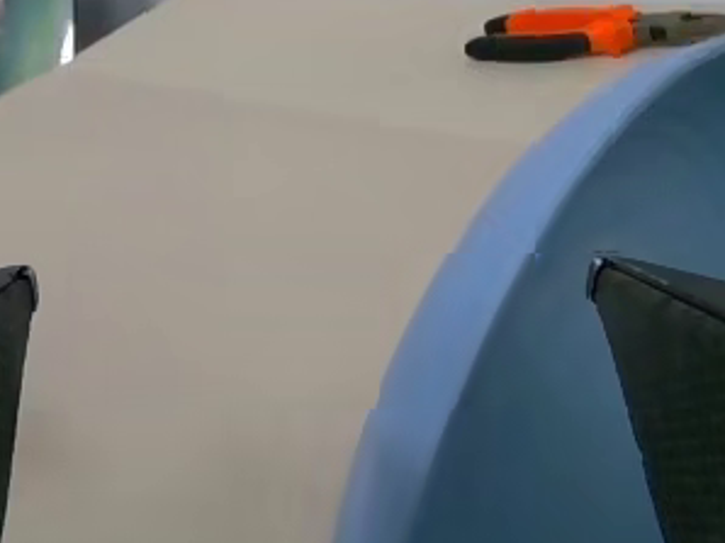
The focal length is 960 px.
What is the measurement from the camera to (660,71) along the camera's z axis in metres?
0.152

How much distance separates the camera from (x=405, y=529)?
113 mm

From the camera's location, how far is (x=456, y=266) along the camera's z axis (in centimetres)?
12.2

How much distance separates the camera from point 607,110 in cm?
14.1

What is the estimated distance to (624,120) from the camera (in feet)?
0.450

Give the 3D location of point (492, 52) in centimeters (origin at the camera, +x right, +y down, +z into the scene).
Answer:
(7.7, -13.1, 58.8)

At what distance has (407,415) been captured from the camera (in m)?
0.114

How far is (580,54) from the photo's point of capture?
57.9 cm

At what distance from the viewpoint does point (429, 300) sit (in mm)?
120

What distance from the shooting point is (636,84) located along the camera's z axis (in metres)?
0.149
